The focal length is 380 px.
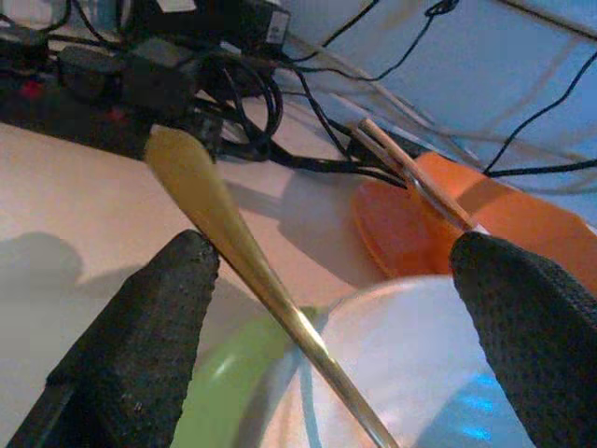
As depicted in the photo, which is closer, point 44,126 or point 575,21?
point 44,126

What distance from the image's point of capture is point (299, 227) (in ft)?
0.929

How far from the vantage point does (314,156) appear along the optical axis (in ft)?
1.277

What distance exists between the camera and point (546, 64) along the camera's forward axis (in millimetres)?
370

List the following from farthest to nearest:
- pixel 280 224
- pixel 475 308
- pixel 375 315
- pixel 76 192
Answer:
pixel 280 224
pixel 76 192
pixel 375 315
pixel 475 308

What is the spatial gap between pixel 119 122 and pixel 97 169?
0.037m

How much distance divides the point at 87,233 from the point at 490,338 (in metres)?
0.199

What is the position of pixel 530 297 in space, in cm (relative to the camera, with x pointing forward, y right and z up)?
(7.3, 4.6, -1.4)

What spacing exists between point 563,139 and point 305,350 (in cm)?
41.8

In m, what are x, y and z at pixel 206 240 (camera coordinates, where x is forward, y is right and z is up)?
(0.096, -0.024, -0.004)

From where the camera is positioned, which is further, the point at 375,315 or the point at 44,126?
the point at 44,126

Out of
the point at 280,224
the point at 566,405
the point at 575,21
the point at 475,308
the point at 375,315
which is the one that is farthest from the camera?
the point at 575,21

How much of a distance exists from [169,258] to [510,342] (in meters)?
0.074

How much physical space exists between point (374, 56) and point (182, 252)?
1.399 ft

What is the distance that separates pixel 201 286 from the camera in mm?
89

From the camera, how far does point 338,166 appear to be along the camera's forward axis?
35.8 cm

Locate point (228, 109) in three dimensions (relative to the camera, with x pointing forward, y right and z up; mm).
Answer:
(359, -68, 110)

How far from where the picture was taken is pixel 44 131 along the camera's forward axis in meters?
0.258

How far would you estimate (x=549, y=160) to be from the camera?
1.305ft

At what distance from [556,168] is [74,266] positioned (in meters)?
0.443

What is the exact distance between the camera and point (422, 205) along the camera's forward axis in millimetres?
224

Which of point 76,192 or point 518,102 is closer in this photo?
point 76,192

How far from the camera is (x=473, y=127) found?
42.1 cm
